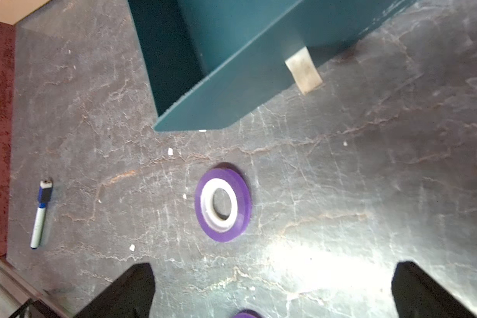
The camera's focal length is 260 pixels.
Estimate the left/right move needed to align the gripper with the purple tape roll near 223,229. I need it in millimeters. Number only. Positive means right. -37
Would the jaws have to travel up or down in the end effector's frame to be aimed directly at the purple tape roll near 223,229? down
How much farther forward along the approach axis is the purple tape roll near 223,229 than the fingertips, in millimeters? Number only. 91
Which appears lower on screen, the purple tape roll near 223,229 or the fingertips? the fingertips
